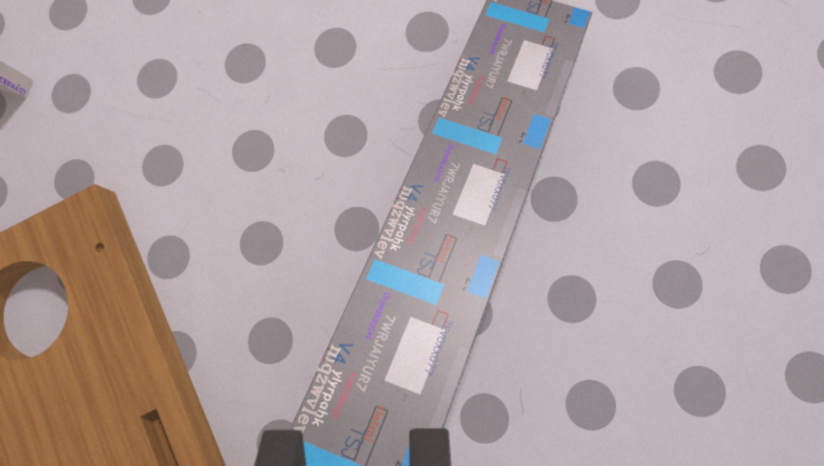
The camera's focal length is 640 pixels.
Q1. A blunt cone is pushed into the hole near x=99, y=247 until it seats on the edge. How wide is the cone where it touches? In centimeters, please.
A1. 0.4

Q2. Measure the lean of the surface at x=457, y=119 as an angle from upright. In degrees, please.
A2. 74

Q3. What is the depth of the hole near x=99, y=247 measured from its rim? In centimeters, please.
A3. 0.3

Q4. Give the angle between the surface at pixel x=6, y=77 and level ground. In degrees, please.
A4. 90

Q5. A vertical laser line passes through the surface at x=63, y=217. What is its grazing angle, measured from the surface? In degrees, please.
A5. 90

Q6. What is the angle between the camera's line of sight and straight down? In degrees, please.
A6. 11

